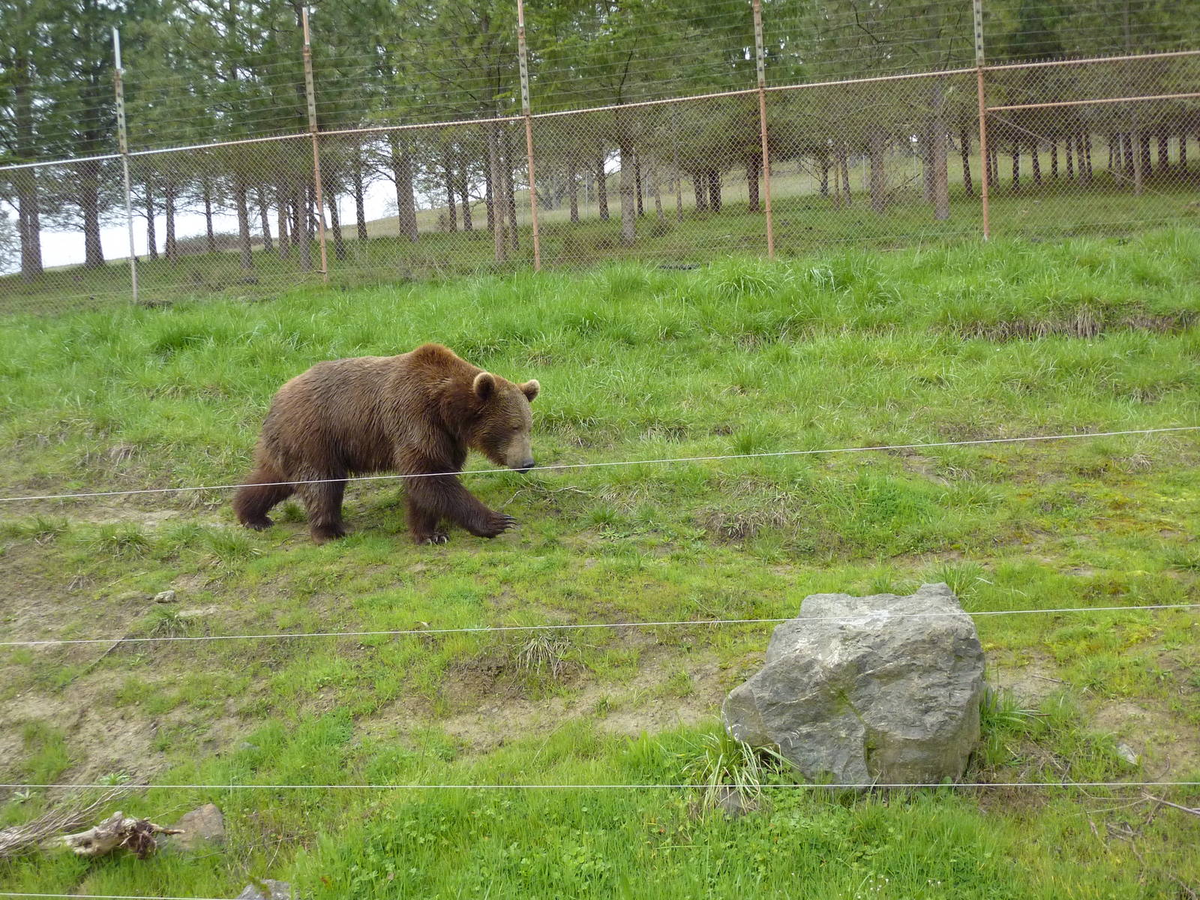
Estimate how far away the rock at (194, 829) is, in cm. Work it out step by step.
Edge pixels: (166, 839), (224, 839)
Physical size ≈ 20.2 cm
Size in pixels = 224 − 166 = 58 px
Focal length ≈ 1210 px
Distance = focal length × physical size ÷ size in pixels = 1210 × 20.2 ÷ 58 = 421.4 cm
